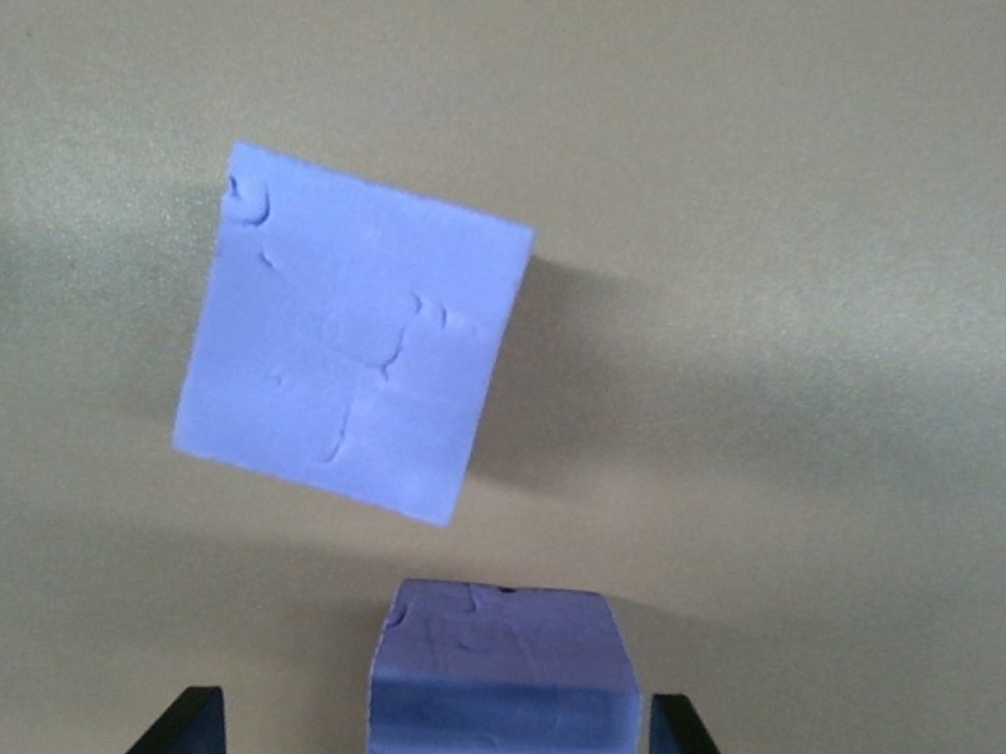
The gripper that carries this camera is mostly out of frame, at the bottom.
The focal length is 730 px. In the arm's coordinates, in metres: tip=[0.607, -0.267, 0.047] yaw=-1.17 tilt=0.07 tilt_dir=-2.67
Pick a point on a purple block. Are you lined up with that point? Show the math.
Purple block: pixel (508, 747)
Going straight down, the gripper lands at: (438, 729)
Gap right in the picture: about 0.016 m
Gap up in the picture: about -0.001 m
Picture right, in the arm's axes = (cos(yaw), sin(yaw)) = (cos(-1.17), sin(-1.17)) = (0.390, -0.921)
Picture up, in the arm's axes = (-sin(yaw), cos(yaw)) = (0.921, 0.390)
Move = gap right * picture right + gap up * picture up = 0.016 * (0.390, -0.921) + (-0.001) * (0.921, 0.390) = (0.005, -0.015) m
New position = tip + move = (0.607, -0.267) + (0.005, -0.015) = (0.612, -0.282) m
Length of the move = sqrt(0.005^2 + (-0.015)^2) = 0.016 m
Lined up (within 0.02 m)? 0.016 < 0.02, so yes
